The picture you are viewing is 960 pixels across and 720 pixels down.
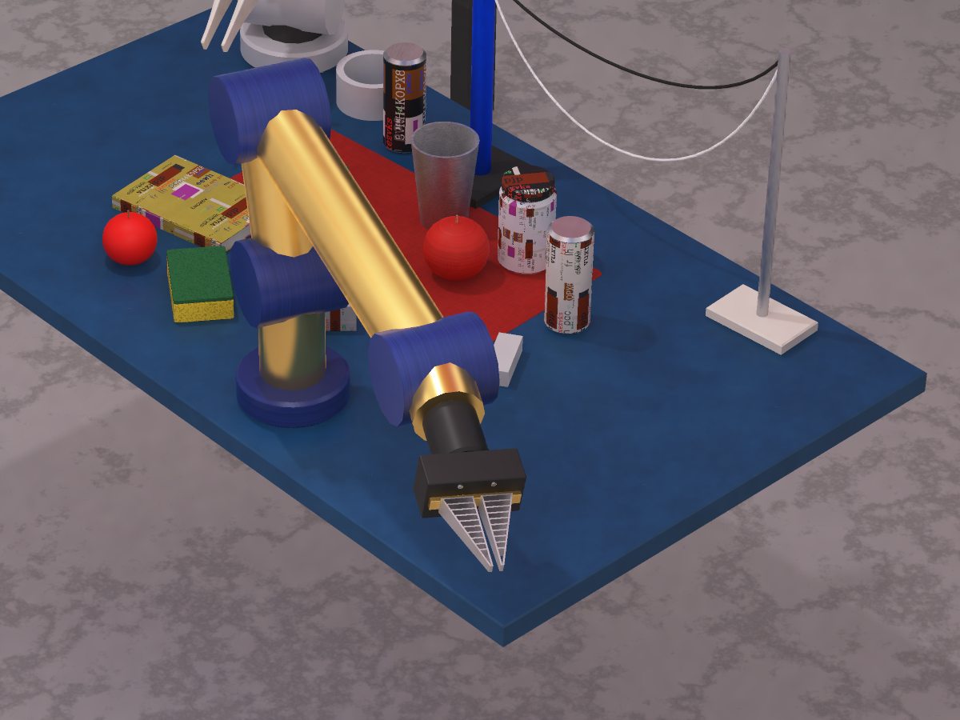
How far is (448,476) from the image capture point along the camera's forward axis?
3.108 meters

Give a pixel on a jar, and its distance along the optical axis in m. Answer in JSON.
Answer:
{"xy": [525, 218], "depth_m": 3.719}

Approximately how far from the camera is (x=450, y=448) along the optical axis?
123.56 inches

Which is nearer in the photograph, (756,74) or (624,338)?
(624,338)

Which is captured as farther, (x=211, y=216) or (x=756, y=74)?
(x=756, y=74)

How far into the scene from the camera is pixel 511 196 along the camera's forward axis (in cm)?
371.2

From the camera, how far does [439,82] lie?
5.526m

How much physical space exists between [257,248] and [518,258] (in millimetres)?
432

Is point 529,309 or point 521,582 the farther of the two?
point 529,309

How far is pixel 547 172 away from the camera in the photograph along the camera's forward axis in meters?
3.737

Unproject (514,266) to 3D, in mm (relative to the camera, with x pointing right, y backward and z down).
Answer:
(41, -3761, -111)

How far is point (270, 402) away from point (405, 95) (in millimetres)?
581

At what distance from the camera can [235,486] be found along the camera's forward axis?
4.599 meters

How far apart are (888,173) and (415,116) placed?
156.1 cm

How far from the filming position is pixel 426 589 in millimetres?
3337

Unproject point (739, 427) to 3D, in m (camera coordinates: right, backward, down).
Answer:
(0.287, -3.538, 0.075)

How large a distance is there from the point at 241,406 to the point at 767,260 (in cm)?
62.2

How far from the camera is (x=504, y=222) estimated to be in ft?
12.263

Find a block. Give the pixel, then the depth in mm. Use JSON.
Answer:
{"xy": [507, 355], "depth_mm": 3604}
